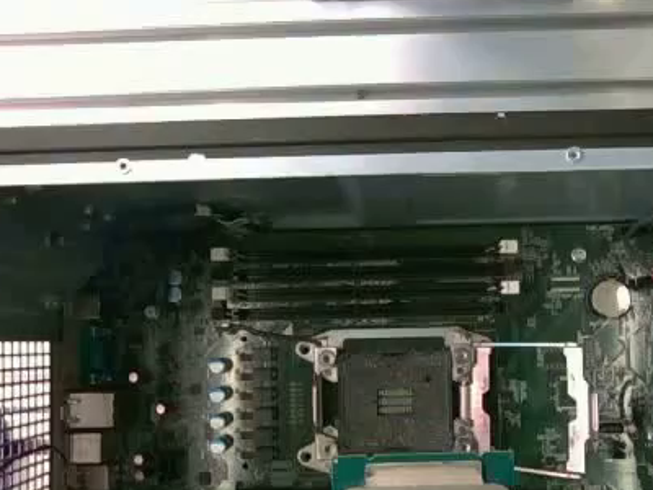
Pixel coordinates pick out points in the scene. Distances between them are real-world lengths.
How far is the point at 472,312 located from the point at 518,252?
0.040 metres

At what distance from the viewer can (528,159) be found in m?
0.194

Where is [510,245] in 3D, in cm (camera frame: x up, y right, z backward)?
(0.0, 9.2, -31.9)

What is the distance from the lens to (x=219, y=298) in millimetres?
332

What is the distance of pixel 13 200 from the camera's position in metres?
0.241

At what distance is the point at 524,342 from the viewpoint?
1.078ft

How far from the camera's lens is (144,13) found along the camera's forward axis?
406 mm

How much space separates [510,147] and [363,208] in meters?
0.116

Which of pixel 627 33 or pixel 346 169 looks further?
pixel 627 33

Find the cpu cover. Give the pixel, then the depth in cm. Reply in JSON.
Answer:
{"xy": [547, 409], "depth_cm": 32.3}

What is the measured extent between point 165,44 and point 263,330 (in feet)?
0.604

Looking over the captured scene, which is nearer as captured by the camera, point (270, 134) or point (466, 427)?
point (270, 134)

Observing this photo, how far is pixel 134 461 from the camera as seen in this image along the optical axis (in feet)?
1.114

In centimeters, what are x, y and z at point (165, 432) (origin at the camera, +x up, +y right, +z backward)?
(-9.8, -8.4, -34.3)

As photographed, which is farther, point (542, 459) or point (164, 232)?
point (164, 232)

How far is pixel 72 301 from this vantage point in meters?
0.334

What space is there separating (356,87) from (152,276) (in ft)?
0.517

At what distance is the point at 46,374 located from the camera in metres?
0.314
